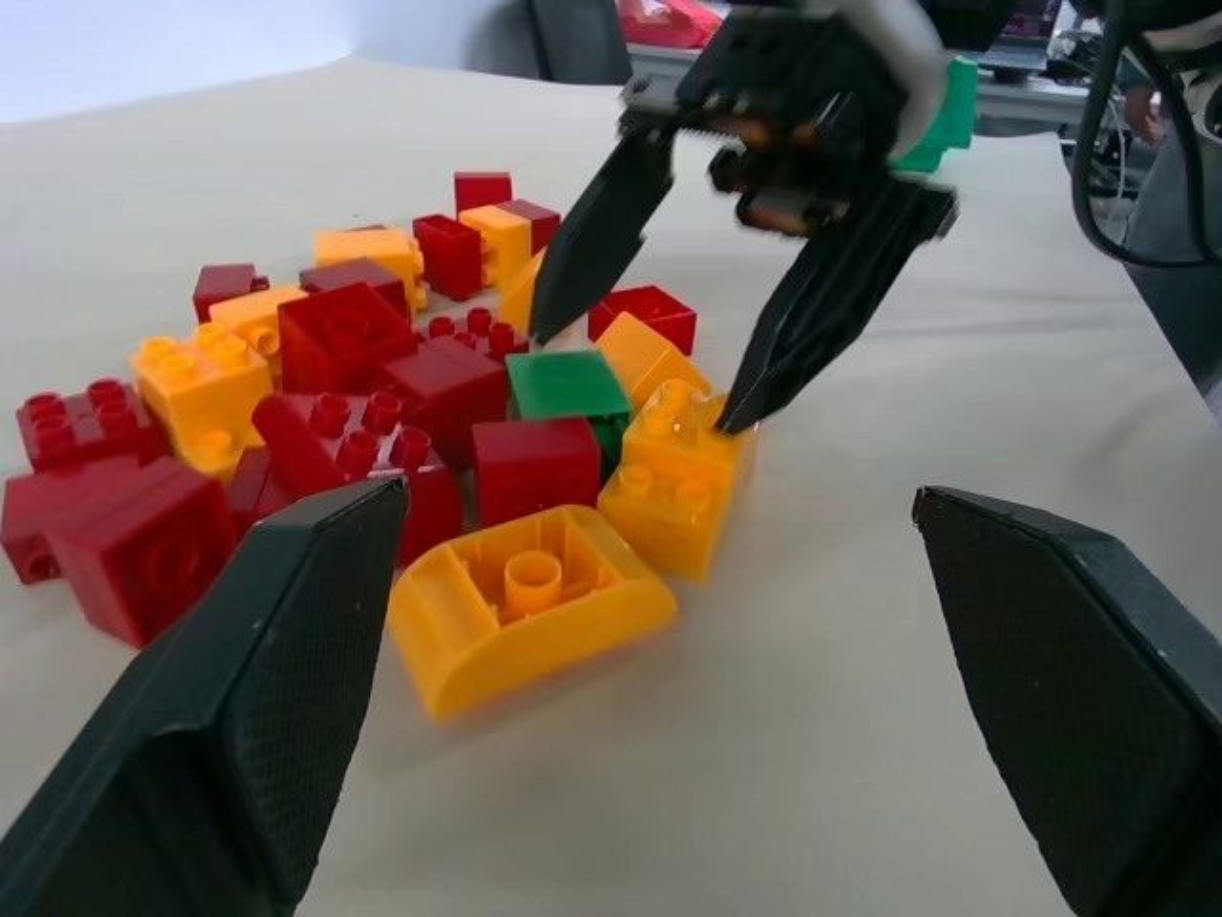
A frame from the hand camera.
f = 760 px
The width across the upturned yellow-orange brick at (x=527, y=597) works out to 3.4 centimetres.
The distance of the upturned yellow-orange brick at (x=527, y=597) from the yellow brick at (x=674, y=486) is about 5.3 centimetres.
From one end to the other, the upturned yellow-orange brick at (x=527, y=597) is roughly 5.5 centimetres.
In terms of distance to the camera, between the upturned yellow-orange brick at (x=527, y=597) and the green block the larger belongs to the green block.
